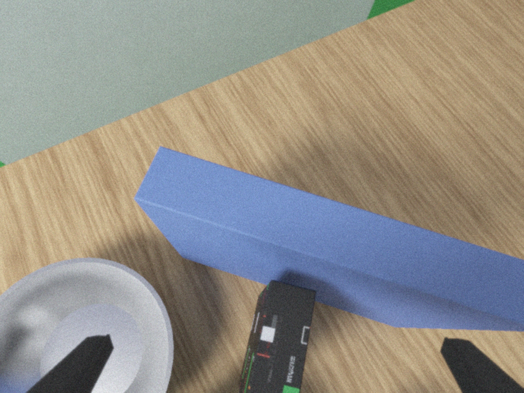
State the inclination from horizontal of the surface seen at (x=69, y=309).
37 degrees
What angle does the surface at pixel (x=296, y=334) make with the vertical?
90 degrees
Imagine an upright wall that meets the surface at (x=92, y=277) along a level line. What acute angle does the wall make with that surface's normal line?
53 degrees
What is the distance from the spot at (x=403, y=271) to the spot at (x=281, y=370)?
7 cm
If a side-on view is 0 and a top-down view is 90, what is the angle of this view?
68 degrees
